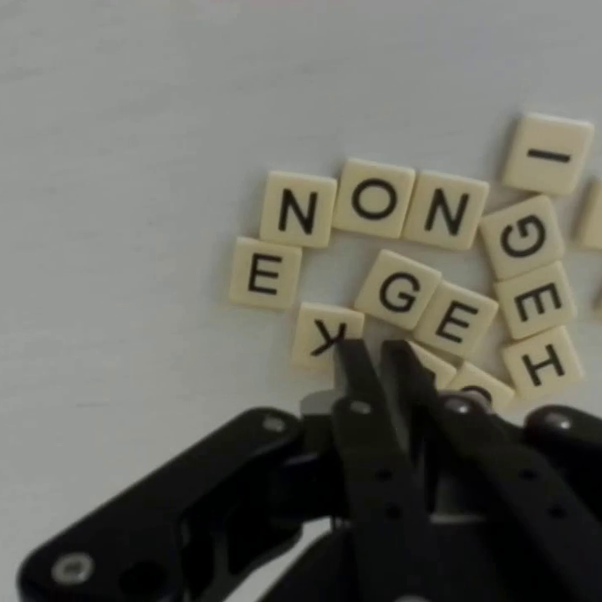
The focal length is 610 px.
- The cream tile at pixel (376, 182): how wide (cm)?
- Approximately 1.9cm.
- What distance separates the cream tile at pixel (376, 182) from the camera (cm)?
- About 16.0cm from the camera.
